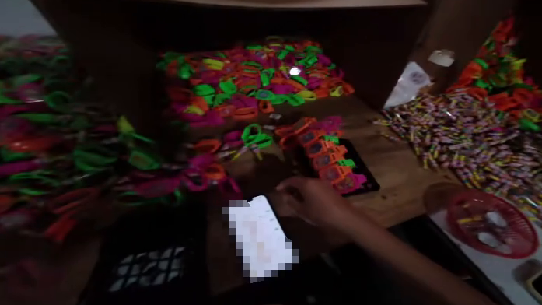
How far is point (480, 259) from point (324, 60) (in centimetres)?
75.1

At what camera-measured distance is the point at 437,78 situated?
0.641 metres

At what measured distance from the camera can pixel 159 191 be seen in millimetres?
455

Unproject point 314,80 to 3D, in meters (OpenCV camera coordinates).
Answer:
(0.132, -0.291, 0.704)

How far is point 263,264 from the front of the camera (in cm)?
39.2

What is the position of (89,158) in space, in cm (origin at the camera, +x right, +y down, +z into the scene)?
(-29.4, 0.7, 48.6)

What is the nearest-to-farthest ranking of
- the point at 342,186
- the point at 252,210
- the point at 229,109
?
the point at 342,186, the point at 252,210, the point at 229,109

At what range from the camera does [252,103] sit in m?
0.642

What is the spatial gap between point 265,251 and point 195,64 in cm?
61.1

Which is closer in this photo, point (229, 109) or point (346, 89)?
point (229, 109)

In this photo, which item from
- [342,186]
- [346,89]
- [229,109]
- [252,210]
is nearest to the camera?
[342,186]

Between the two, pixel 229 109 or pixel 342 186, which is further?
pixel 229 109

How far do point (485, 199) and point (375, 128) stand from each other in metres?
0.305

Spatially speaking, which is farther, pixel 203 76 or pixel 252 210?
pixel 203 76

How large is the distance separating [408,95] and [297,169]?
41.1 centimetres

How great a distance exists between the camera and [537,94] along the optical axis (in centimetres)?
56.9

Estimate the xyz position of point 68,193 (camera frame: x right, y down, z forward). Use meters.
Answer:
(-0.296, 0.074, 0.457)

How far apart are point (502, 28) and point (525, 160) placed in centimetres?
71.7

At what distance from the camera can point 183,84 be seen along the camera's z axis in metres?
0.629

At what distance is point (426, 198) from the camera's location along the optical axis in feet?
1.474

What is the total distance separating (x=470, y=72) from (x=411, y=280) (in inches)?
28.44

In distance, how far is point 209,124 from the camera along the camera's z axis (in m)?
0.606

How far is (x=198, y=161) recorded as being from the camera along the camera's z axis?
509 millimetres
